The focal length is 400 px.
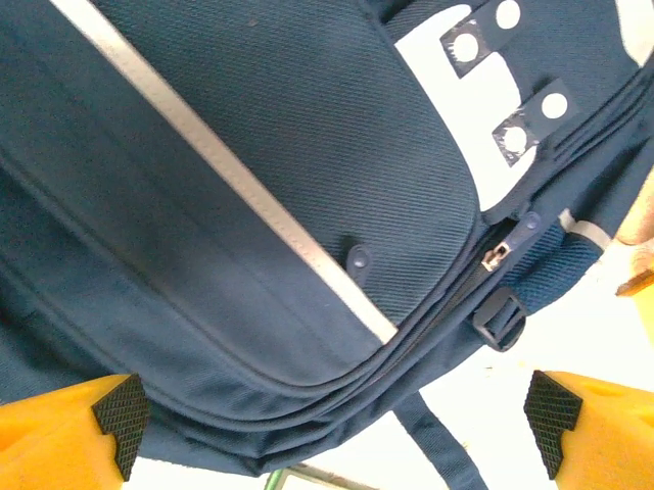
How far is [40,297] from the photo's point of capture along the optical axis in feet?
0.50

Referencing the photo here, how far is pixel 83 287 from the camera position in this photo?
6.11 inches

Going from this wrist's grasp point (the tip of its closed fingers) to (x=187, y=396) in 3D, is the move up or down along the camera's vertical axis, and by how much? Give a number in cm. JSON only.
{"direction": "down", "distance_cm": 3.2}

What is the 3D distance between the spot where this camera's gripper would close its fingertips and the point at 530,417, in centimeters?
4.7

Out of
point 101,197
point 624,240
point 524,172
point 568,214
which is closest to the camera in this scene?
point 101,197

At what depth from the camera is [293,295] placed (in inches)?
6.67

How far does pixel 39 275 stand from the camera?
5.99 inches

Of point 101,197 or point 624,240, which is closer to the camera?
point 101,197

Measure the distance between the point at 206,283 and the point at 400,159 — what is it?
101 mm

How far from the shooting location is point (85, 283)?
15.5 cm

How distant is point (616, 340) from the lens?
0.32 m

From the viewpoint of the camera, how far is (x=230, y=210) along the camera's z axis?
0.524 ft

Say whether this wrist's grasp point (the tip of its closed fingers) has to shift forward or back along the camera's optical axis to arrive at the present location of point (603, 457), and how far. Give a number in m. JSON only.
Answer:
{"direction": "back", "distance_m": 0.024}

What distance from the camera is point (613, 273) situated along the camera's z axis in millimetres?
321

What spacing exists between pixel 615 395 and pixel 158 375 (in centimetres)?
16.0

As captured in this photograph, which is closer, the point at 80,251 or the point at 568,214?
the point at 80,251

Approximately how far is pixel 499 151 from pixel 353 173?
9.0 cm

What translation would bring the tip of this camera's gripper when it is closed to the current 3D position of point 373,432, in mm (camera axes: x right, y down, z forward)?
(26, 87, 164)

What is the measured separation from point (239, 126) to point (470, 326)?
174 millimetres

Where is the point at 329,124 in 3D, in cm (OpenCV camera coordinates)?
(0.0, -5.2, 17.1)

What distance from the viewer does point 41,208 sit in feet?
0.49

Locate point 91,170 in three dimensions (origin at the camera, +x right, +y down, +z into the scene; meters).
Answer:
(-0.088, -0.027, 0.145)

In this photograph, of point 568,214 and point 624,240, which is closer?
point 568,214

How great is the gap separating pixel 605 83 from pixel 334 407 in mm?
239

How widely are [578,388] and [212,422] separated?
15.7cm

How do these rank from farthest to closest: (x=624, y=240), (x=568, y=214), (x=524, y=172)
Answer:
1. (x=624, y=240)
2. (x=568, y=214)
3. (x=524, y=172)

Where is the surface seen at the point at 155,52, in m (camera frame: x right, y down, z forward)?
(-0.066, -0.073, 0.149)
